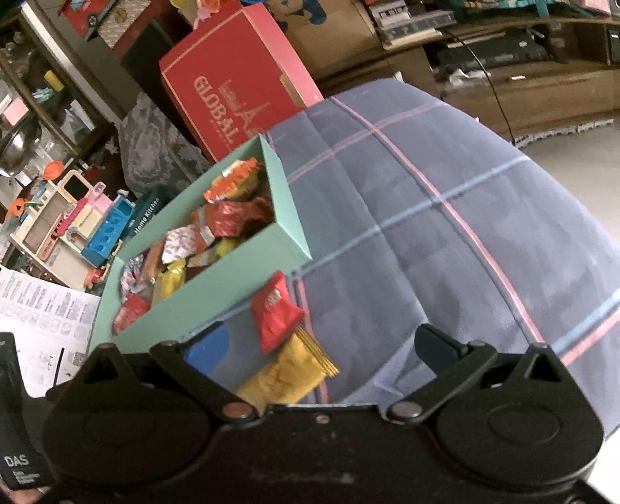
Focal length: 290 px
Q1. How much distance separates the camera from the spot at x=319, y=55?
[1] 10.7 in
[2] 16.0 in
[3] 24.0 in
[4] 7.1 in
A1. [3]

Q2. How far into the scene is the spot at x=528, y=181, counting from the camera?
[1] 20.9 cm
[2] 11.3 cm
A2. [1]

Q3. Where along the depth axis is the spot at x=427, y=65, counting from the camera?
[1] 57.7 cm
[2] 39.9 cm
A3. [1]

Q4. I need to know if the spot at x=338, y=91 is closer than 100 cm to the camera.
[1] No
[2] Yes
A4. [2]

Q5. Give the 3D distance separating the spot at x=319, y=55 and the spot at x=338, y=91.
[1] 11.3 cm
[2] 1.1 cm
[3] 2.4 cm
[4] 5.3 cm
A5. [1]

